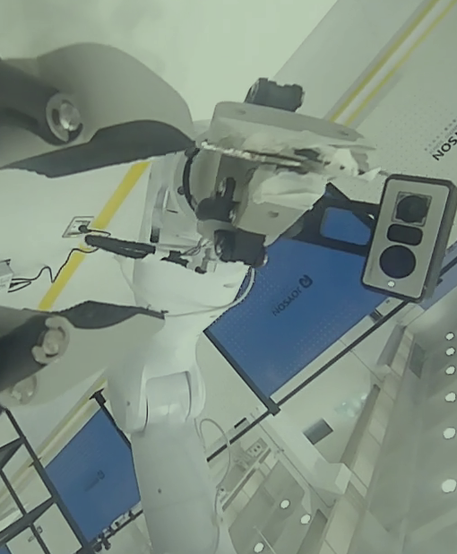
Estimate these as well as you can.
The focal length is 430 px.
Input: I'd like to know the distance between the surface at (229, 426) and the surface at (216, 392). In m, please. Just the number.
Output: 0.31
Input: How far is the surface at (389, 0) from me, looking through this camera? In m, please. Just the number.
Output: 2.33
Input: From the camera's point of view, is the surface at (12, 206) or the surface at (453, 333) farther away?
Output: surface at (453, 333)
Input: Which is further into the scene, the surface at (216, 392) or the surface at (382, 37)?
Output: surface at (216, 392)
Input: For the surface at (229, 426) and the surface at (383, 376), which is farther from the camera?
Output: surface at (383, 376)
